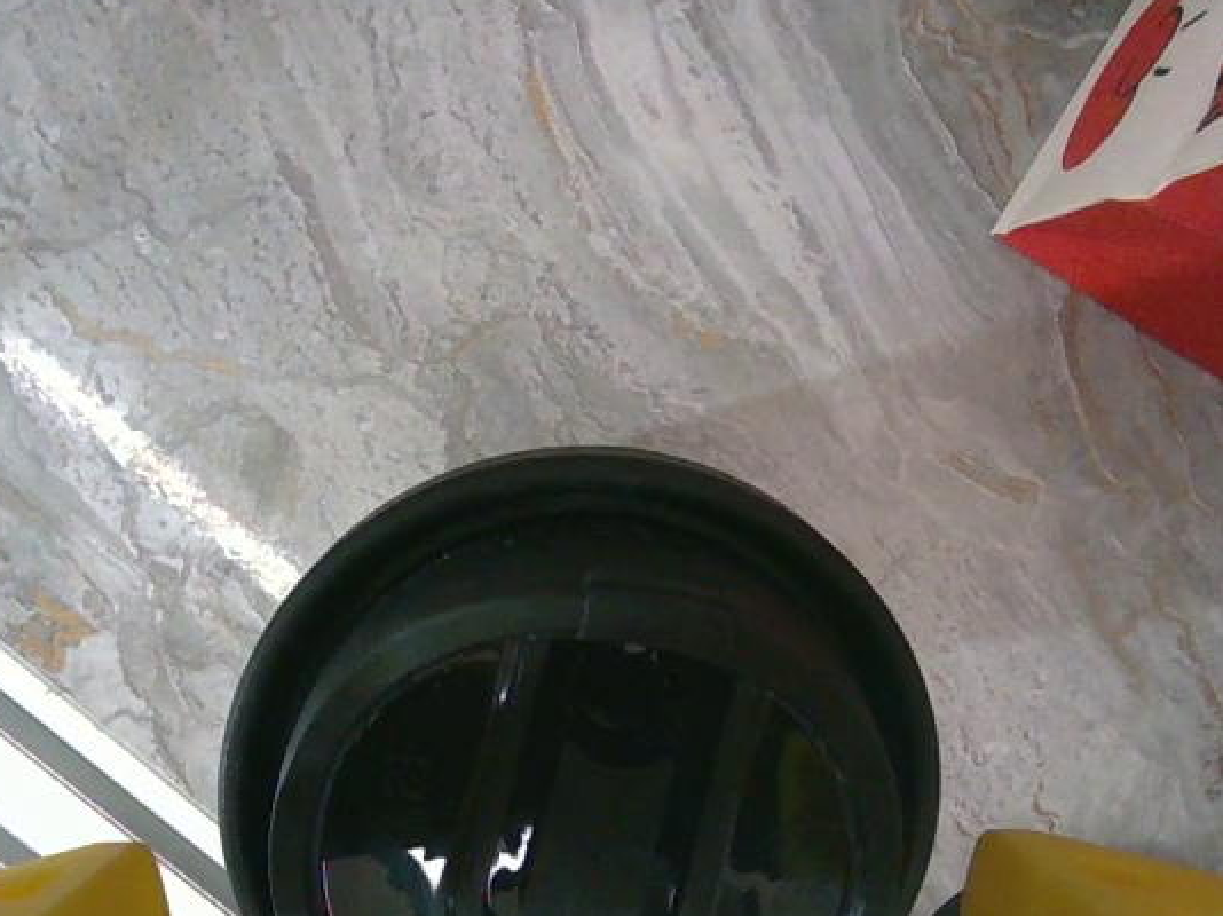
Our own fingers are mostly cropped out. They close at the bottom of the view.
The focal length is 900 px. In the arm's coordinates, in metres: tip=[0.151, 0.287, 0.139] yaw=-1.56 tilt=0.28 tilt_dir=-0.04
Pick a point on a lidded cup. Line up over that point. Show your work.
Lidded cup: pixel (578, 793)
Going straight down, the gripper lands at: (566, 868)
Gap right in the image ≈ 0.001 m
Gap up in the image ≈ 0.009 m
Image right, in the arm's axes = (cos(yaw), sin(yaw)) = (cos(-1.56), sin(-1.56)) = (0.011, -1.000)
Image up, in the arm's axes = (-sin(yaw), cos(yaw)) = (1.000, 0.011)
Move = gap right * image right + gap up * image up = 0.001 * (0.011, -1.000) + 0.009 * (1.000, 0.011) = (0.009, -0.001) m
Target = tip + move = (0.151, 0.287) + (0.009, -0.001) = (0.160, 0.286) m
Distance to move = sqrt(0.009^2 + (-0.001)^2) = 0.009 m
Lined up before moving (within 0.02 m)? 0.009 < 0.02, so yes
